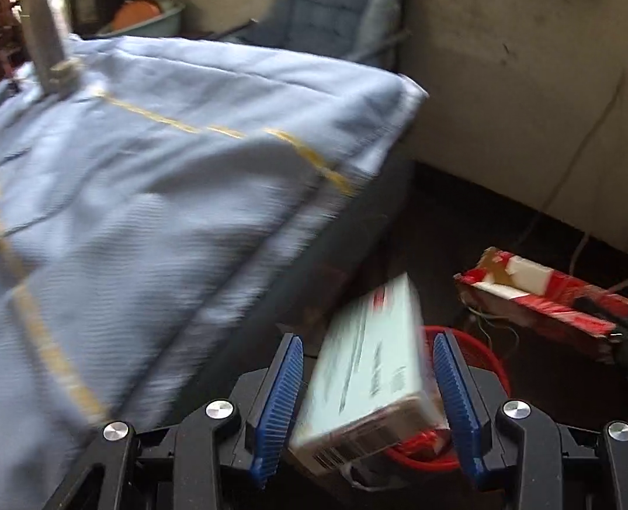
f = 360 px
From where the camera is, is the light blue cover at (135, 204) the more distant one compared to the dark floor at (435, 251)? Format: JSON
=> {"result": false}
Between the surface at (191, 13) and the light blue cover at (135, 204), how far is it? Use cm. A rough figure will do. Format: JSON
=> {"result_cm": 155}
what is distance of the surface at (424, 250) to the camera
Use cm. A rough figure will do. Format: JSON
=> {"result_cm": 116}
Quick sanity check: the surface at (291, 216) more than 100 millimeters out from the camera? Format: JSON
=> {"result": true}
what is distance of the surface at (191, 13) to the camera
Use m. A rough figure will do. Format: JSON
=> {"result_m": 1.25}
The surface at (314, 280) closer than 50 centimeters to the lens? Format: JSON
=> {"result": true}
